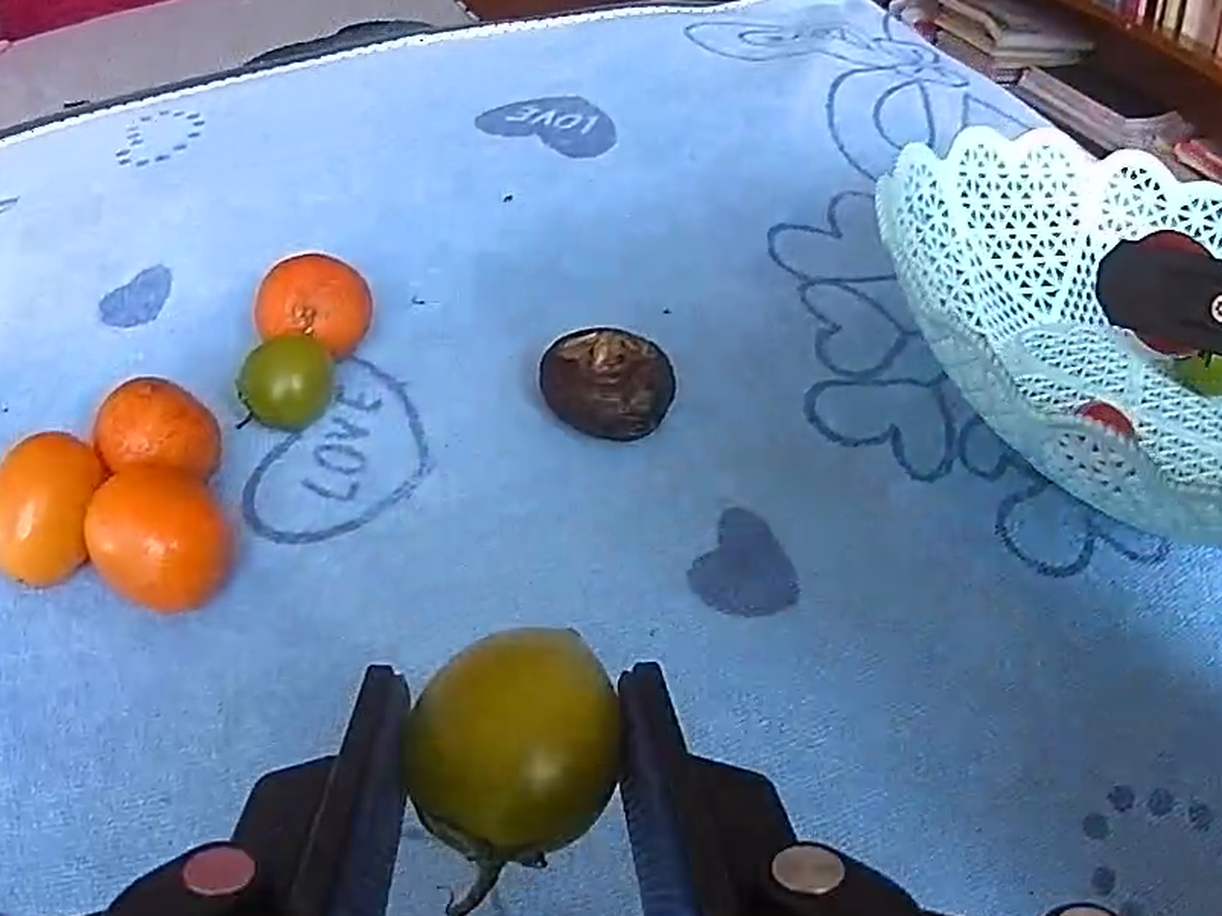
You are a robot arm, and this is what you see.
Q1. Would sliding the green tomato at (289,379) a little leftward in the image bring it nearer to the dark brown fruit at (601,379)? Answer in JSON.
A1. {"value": "no"}

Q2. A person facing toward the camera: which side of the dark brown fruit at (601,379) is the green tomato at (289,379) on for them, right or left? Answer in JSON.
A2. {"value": "right"}

